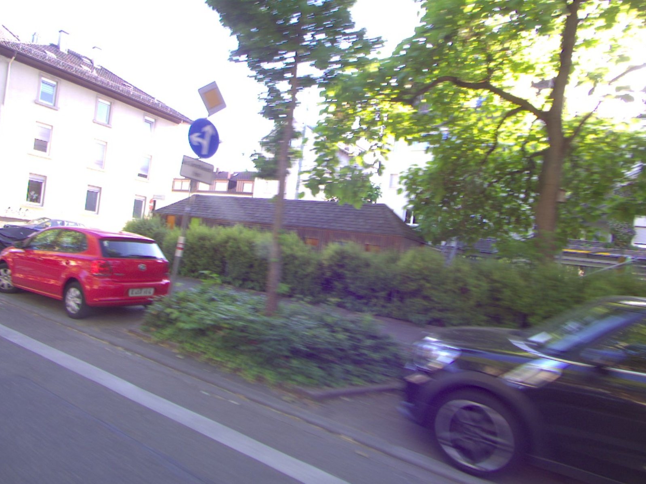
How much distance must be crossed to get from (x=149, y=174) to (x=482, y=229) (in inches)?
962

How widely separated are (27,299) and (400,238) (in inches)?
328

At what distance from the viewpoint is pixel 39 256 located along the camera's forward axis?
6899 mm

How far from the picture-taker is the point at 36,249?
7.04 m

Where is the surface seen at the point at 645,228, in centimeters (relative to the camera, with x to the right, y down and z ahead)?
(2007, -83, 2543)

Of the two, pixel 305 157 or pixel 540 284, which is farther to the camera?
pixel 540 284

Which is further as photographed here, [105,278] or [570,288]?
[570,288]

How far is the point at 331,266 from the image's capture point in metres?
9.83

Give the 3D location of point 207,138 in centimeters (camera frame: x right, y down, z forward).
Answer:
(-176, -152, 608)

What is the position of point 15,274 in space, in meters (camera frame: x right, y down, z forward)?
(-5.76, 0.58, 7.29)

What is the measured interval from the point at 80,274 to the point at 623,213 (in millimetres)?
13684

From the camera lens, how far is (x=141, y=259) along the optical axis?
22.0ft

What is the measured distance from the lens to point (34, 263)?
691cm

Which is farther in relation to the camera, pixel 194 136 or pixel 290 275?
pixel 290 275

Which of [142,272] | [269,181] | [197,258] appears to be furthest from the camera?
[197,258]

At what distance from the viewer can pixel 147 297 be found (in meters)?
6.77

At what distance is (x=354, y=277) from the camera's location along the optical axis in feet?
30.5

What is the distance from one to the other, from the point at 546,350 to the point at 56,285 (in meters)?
7.10

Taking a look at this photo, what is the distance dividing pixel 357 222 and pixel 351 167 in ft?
6.84

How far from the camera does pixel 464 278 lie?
8.12 m

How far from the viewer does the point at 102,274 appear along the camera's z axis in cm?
633

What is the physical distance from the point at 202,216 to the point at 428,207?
7.81m

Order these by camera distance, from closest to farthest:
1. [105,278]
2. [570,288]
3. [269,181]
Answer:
[269,181] → [105,278] → [570,288]
